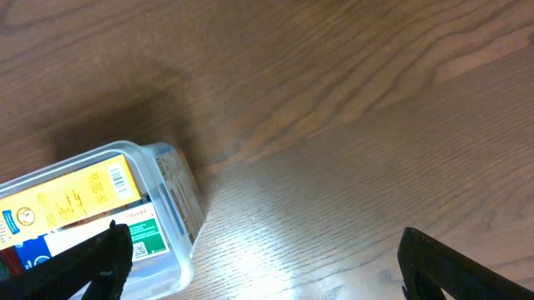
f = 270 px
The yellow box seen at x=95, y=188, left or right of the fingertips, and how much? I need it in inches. 5.5 inches left
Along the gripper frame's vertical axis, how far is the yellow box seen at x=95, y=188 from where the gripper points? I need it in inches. 2.0 inches down
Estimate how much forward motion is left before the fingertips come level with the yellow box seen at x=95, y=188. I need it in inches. 4.5 inches
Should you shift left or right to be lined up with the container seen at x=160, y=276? Left
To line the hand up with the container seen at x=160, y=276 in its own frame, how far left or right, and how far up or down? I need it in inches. 3.9 inches left / 5.7 inches down
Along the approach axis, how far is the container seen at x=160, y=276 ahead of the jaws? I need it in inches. 4.3 inches
